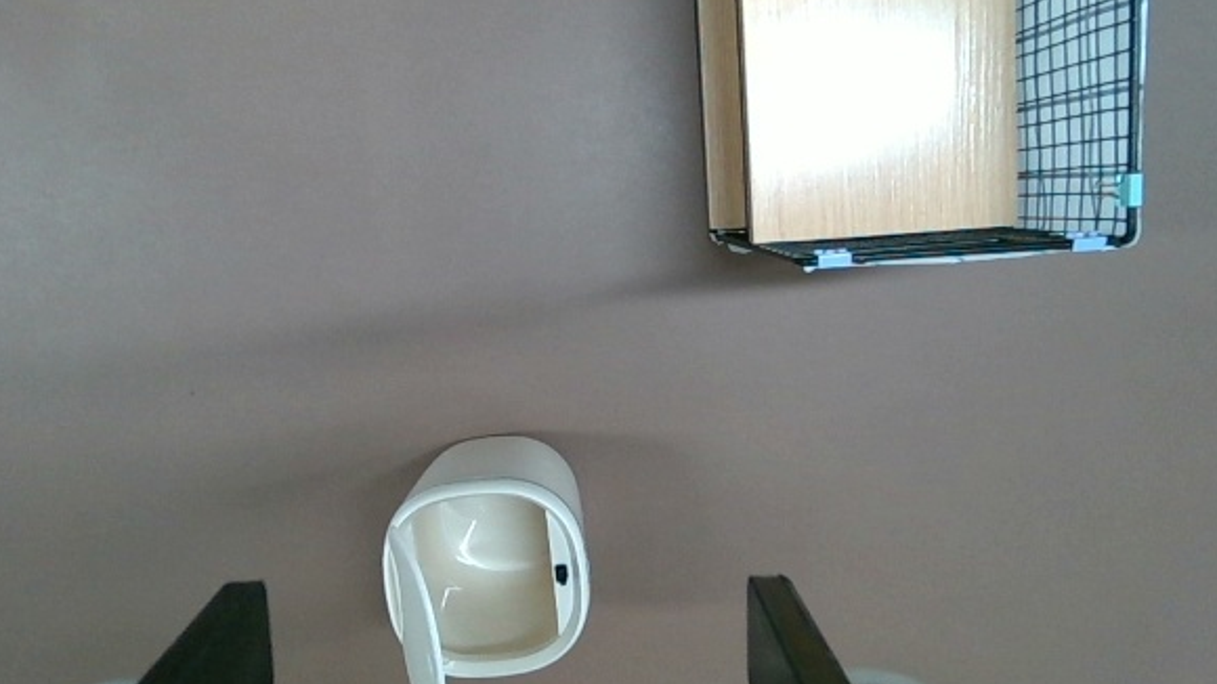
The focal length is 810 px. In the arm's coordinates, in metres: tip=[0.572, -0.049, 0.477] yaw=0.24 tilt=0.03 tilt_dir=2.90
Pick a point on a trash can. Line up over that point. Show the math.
Trash can: pixel (485, 569)
Going straight down, the gripper lands at: (573, 290)
Offset right in the image ≈ -0.057 m
Offset up in the image ≈ -0.166 m
Image right, in the arm's axes = (cos(yaw), sin(yaw)) = (cos(0.24), sin(0.24)) = (0.971, 0.238)
Image up, in the arm's axes = (-sin(yaw), cos(yaw)) = (-0.238, 0.971)
Move = offset right × image right + offset up × image up = -0.057 × (0.971, 0.238) + (-0.166) × (-0.238, 0.971) = (-0.016, -0.175) m
New position = tip + move = (0.572, -0.049) + (-0.016, -0.175) = (0.556, -0.224) m
Distance to move = √((-0.016)² + (-0.175)²) = 0.176 m
Lined up before moving (within 0.02 m)? 0.176 ≥ 0.02, so no
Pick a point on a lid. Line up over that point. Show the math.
Lid: pixel (420, 636)
Going straight down, the gripper lands at: (573, 290)
Offset right in the image ≈ -0.096 m
Offset up in the image ≈ -0.198 m
Image right, in the arm's axes = (cos(yaw), sin(yaw)) = (cos(0.24), sin(0.24)) = (0.971, 0.238)
Image up, in the arm's axes = (-sin(yaw), cos(yaw)) = (-0.238, 0.971)
Move = offset right × image right + offset up × image up = -0.096 × (0.971, 0.238) + (-0.198) × (-0.238, 0.971) = (-0.046, -0.215) m
New position = tip + move = (0.572, -0.049) + (-0.046, -0.215) = (0.526, -0.264) m
Distance to move = √((-0.046)² + (-0.215)²) = 0.220 m
Lined up before moving (within 0.02 m)? 0.220 ≥ 0.02, so no
